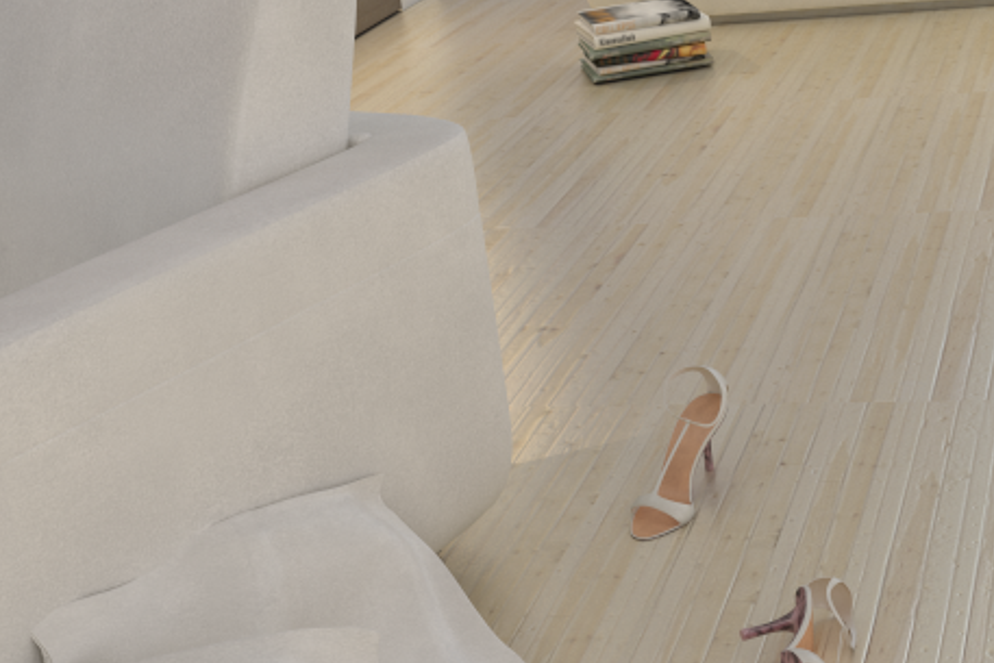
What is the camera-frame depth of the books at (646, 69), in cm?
523.5
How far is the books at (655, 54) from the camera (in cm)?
522.6
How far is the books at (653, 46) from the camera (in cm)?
522.0
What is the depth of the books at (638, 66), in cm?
523.0
